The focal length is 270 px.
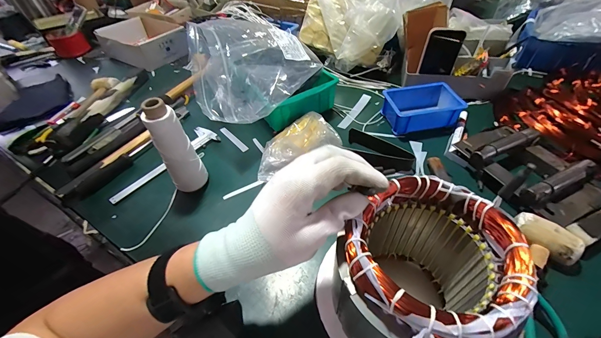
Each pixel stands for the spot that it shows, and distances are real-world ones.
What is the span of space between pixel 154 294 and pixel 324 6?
74.3 cm

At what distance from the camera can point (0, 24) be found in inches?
36.78

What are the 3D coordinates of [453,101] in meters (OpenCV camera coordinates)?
(0.326, -0.144, 0.574)

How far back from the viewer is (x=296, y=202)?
8.23 inches

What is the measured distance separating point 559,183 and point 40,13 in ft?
5.03

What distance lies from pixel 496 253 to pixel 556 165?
0.36 m

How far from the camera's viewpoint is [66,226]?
1352 millimetres

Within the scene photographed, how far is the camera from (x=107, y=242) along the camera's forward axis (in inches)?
17.10

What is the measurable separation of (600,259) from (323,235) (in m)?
0.46

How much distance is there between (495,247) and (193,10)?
117.3 cm

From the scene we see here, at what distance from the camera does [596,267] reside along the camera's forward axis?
38.7 centimetres

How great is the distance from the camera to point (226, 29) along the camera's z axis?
0.59m

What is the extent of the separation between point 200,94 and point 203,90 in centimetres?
1.0

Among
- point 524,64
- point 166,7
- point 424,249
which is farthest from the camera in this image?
point 166,7

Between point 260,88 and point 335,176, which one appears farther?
point 260,88

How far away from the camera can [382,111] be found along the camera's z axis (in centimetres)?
61.5

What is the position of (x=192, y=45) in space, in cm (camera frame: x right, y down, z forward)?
(-23.1, -26.5, 57.8)

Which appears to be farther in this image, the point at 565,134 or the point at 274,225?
the point at 565,134

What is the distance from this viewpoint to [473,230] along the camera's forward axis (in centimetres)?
25.3

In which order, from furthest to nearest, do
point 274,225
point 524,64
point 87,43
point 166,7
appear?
1. point 166,7
2. point 87,43
3. point 524,64
4. point 274,225

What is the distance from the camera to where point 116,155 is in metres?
0.54

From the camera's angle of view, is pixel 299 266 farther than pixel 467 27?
No

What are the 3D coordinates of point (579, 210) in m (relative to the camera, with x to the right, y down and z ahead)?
(0.410, 0.061, 0.396)
